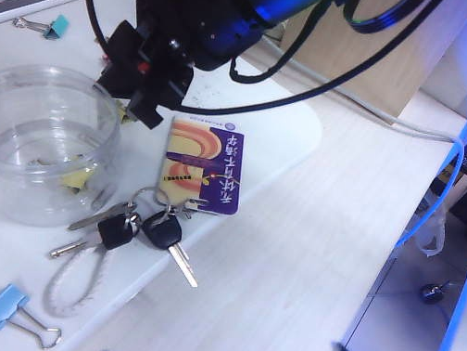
1. Would a robot that believes the glossy printed card located at (x=202, y=166) is further right than the blue binder clip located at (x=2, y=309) in this view be mistaken?
No
2. Assuming grippers parked at each side edge of the image and the closer one picks things up, will the left gripper pick up the blue binder clip?
Yes
